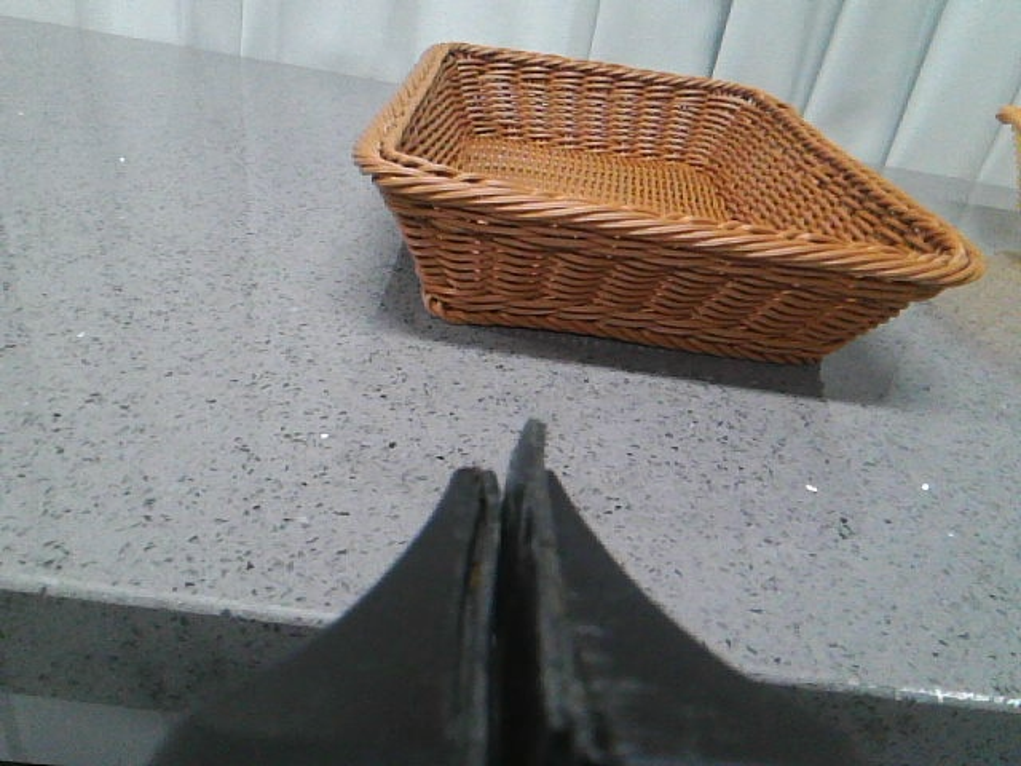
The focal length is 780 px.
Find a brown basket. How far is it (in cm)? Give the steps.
Pixel: (637, 262)
Endpoints: (362, 171), (977, 247)
Span in the image = √((977 − 362)² + (247 − 171)²) = 620 px
Real span ≈ 23.3 cm
Distance = focal length × real span ÷ span in the image = 780 × 23.3 ÷ 620 = 29.3 cm
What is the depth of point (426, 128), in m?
0.412
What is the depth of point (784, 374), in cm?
33.1
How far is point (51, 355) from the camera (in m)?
0.259
